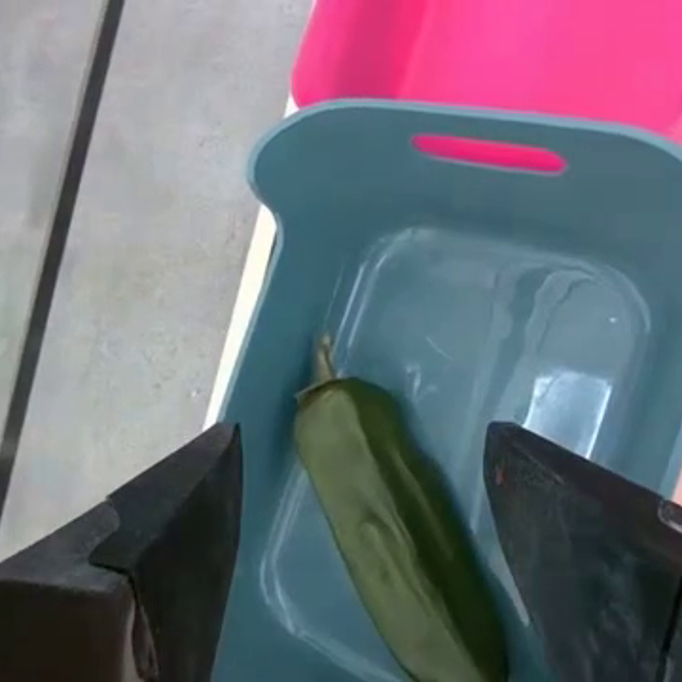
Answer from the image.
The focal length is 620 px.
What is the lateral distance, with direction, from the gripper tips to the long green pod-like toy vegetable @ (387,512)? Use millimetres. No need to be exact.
17 mm right
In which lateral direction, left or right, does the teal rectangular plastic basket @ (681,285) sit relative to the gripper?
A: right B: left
A
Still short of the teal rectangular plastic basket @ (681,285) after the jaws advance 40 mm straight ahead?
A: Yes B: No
A
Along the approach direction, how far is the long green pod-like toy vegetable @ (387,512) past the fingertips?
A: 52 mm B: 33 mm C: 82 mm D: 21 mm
C
